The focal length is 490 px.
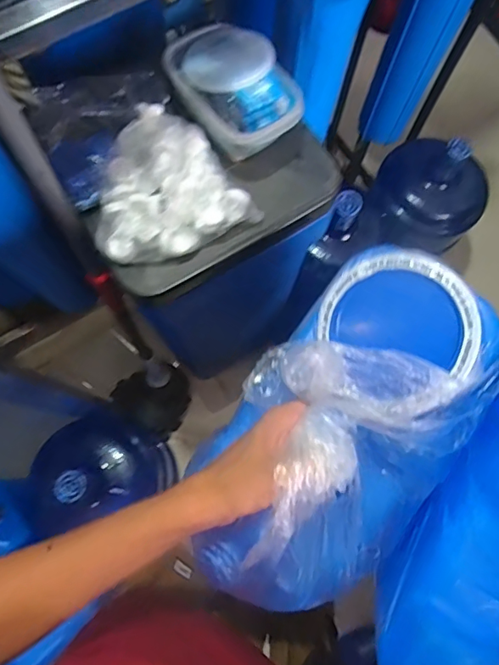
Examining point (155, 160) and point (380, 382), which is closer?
point (380, 382)

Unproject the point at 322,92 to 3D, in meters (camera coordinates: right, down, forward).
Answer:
(0.109, -0.357, 0.732)

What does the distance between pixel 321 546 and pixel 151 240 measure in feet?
1.275

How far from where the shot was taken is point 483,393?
1.300ft

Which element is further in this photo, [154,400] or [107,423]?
[154,400]

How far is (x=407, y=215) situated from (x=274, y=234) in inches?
24.59

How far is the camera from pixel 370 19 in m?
1.034

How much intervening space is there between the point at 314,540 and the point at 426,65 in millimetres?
806

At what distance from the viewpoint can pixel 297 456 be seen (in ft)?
1.139

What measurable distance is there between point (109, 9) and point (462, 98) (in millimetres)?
1549

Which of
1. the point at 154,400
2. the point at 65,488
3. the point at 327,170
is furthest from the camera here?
the point at 154,400

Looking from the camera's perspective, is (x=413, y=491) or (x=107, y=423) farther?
(x=107, y=423)

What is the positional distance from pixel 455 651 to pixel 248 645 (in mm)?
250

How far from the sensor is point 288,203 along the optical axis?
0.640 metres

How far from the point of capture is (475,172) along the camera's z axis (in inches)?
43.30

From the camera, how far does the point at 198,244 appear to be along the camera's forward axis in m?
0.612

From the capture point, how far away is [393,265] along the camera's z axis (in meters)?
0.377

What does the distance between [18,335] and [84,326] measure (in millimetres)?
169

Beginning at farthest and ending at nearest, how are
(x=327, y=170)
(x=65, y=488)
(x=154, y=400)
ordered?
(x=154, y=400) > (x=65, y=488) > (x=327, y=170)

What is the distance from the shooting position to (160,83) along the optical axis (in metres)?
0.626

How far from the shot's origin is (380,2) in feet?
3.225

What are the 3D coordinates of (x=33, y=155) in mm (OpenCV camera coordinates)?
(-218, -178, 497)

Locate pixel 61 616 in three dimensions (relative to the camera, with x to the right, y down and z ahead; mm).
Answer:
(-140, 212, 367)
